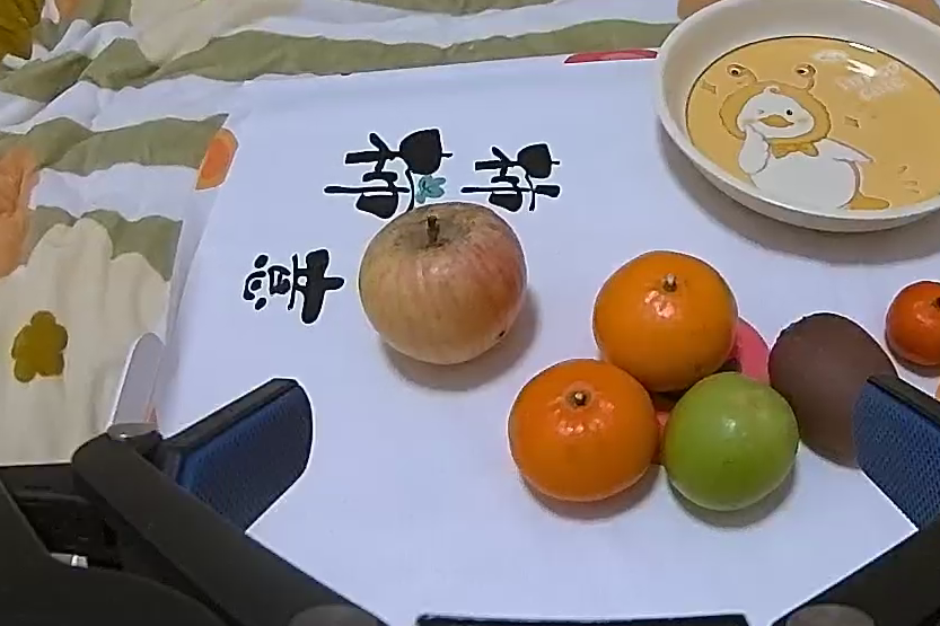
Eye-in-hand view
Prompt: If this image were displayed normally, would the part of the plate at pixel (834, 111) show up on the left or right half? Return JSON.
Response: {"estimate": "right"}

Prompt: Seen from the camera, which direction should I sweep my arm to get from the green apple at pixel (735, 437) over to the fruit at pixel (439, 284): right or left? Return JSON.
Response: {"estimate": "left"}

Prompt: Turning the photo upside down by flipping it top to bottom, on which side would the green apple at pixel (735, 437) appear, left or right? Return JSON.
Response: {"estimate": "right"}

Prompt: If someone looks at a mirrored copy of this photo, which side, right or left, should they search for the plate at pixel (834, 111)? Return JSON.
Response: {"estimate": "left"}

